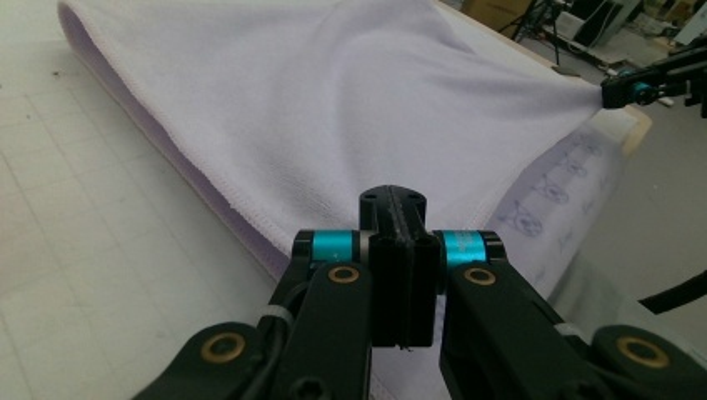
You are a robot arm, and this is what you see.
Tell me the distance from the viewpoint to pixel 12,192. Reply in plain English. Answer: The depth is 15.4 cm.
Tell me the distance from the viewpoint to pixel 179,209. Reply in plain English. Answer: The depth is 16.9 cm.
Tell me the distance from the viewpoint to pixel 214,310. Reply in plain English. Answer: The depth is 14.1 cm.
